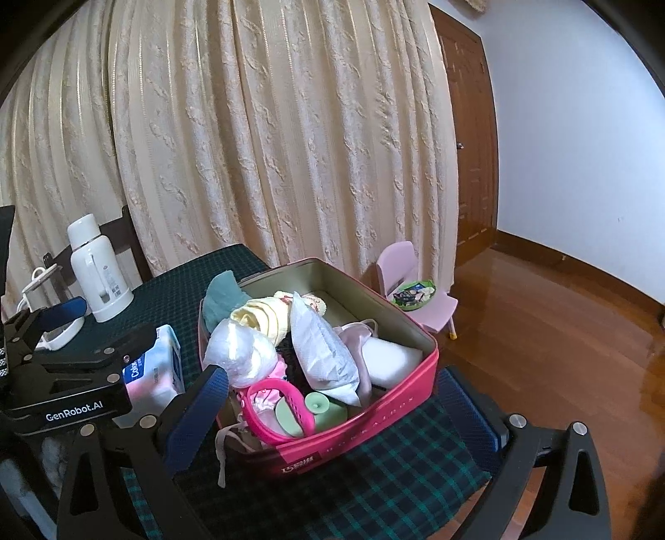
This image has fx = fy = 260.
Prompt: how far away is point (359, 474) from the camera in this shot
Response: 15.9 cm

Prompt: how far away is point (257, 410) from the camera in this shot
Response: 17.6 cm

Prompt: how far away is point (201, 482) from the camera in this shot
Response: 15.3 cm

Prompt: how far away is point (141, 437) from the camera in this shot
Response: 5.2 cm

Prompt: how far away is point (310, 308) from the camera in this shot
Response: 22.1 cm

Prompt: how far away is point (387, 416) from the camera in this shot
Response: 17.4 cm

